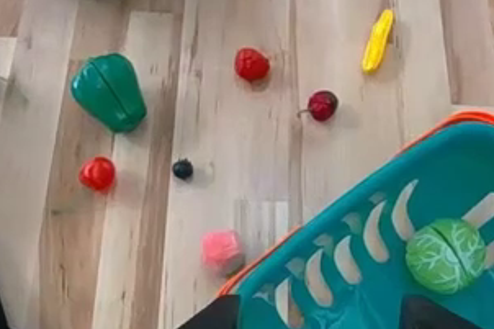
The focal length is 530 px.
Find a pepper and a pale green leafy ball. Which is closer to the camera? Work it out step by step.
Pepper: at (381, 28), depth ≈ 43.3 cm
Pale green leafy ball: at (447, 244), depth ≈ 35.6 cm
Depths: 35.6 < 43.3
Closer: pale green leafy ball
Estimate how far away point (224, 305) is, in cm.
10.0
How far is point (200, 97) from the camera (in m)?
0.42
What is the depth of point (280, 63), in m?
0.43
